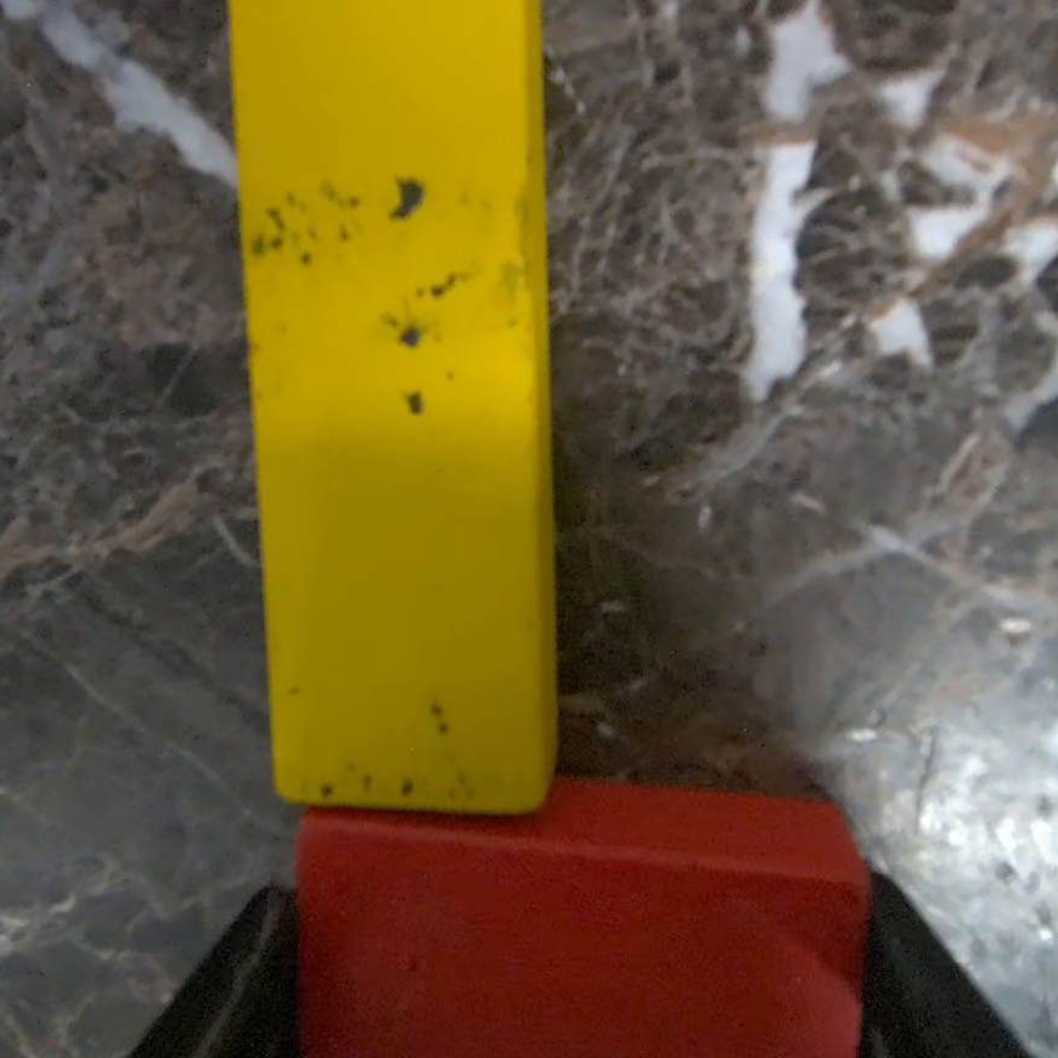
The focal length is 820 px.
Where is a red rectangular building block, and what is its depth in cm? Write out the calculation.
Pixel: (608, 957)
Opposite edges: (300, 927), (860, 977)
Apparent span = sqrt((860 - 300)^2 + (977 - 927)^2) = 562 px
Physical span ≈ 5.8 cm
Depth = focal length * physical span / apparent span = 820 * 5.8 / 562 = 8.5 cm
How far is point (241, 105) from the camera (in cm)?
8.1
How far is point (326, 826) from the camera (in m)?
0.087
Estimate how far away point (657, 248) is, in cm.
9.2
